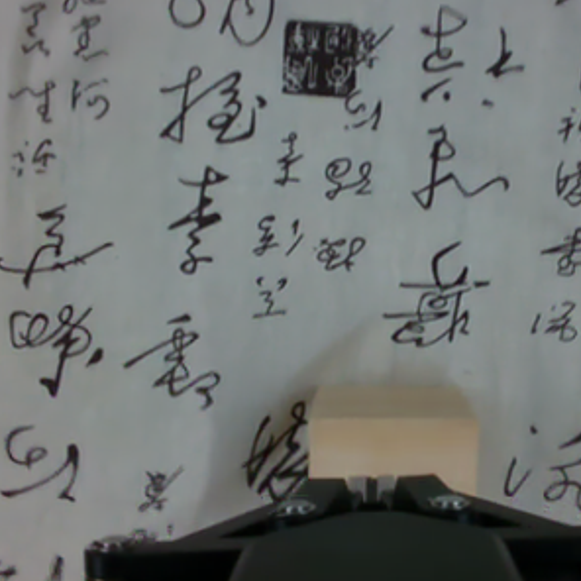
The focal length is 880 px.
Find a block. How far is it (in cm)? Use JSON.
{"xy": [399, 430], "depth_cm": 31.7}
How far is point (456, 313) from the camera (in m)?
0.37
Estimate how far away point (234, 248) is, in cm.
36.7
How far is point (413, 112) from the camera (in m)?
0.36
